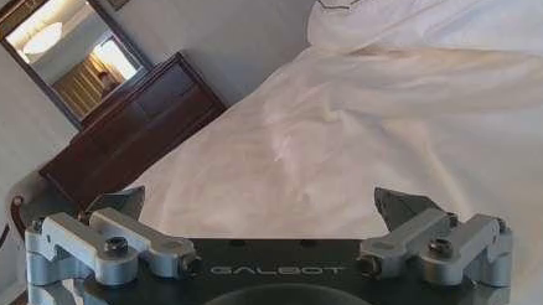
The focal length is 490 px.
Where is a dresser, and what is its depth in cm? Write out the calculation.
Pixel: (132, 132)
Opposite edges: (58, 190), (201, 79)
Span in the image = √((201 - 58)² + (190 - 79)²) = 181 px
True span ≈ 113.4 cm
Depth = focal length × true span / span in the image = 490 × 113.4 / 181 = 307.0 cm
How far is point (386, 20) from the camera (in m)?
0.806
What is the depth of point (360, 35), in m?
0.956
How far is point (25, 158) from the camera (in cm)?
345.9
